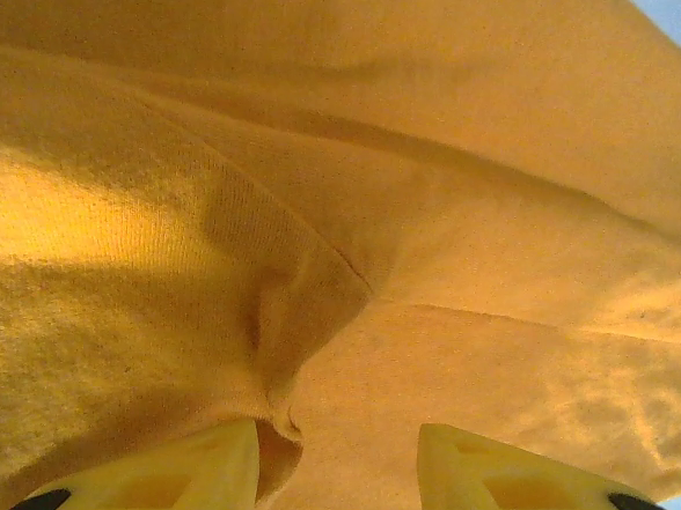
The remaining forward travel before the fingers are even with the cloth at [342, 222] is 37mm.
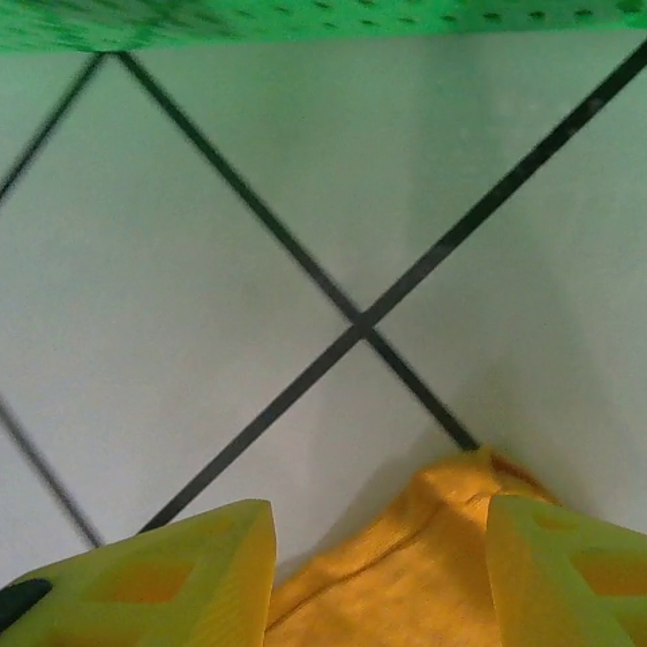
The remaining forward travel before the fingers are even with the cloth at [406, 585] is 13mm.
